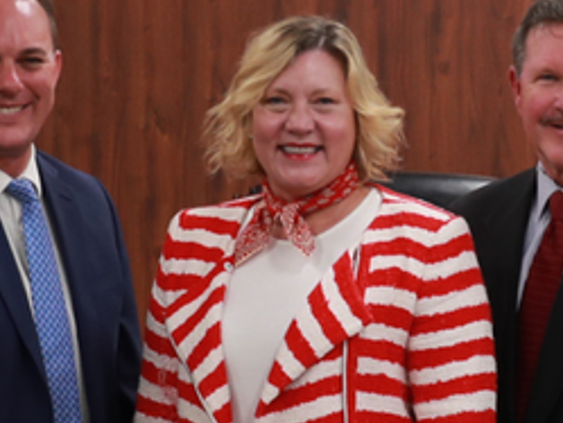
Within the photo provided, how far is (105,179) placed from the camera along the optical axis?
196 inches

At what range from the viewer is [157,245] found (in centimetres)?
505

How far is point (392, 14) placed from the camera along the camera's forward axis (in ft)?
16.2

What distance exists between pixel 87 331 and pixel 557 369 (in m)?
0.82

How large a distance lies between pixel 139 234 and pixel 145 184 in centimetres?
20

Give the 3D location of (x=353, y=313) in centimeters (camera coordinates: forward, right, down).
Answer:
(197, 11, 16)

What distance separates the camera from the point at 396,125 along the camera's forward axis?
2.12 m

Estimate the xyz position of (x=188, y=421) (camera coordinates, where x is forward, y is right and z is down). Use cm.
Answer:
(209, -15, 34)

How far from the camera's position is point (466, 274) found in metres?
2.03

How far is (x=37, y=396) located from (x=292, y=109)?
0.65 m

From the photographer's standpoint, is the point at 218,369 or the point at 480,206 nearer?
the point at 218,369

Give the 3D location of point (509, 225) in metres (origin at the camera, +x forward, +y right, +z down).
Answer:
(2.31, 0.41, 0.02)

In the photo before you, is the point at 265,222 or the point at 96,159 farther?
the point at 96,159

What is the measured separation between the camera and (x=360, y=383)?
1.99 metres

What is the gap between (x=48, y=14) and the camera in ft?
7.59

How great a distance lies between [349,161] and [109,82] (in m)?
2.96

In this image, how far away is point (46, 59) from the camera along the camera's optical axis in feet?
7.51

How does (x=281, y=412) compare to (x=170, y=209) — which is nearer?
(x=281, y=412)

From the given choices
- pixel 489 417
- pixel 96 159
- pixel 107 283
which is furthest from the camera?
pixel 96 159

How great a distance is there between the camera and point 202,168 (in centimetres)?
499

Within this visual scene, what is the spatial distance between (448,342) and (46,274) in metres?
0.72

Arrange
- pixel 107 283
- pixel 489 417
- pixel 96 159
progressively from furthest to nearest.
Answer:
pixel 96 159
pixel 107 283
pixel 489 417

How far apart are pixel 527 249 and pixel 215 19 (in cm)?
285
